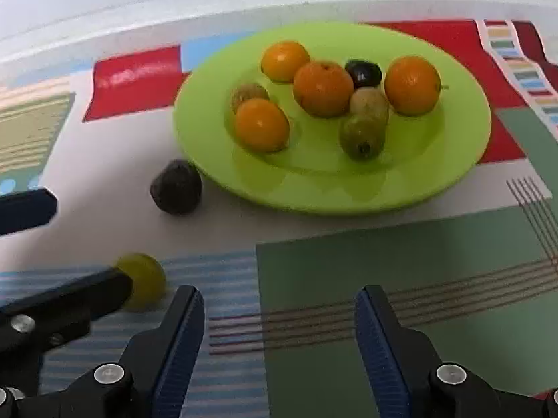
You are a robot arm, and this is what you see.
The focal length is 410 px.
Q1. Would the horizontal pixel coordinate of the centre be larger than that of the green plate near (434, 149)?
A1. no

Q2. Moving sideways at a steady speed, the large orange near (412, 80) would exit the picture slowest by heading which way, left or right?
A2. left

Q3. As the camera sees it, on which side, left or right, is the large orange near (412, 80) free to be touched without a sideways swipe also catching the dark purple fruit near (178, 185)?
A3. right

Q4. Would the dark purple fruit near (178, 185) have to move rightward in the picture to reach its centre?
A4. yes

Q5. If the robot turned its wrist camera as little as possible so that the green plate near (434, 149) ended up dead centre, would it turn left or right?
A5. right

